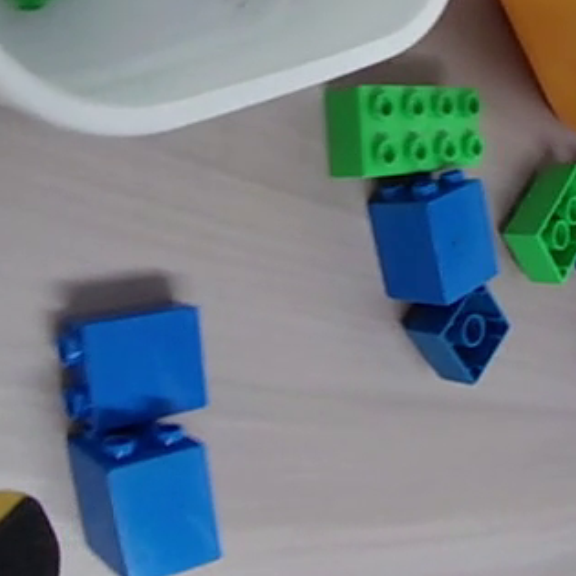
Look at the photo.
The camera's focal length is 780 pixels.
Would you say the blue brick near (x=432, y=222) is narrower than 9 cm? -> Yes
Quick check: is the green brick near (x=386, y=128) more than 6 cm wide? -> No
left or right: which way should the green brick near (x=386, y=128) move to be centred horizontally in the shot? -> Left
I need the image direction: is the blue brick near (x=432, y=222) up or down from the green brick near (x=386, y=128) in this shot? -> Down
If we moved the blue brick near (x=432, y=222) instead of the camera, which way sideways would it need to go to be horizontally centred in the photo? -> Left
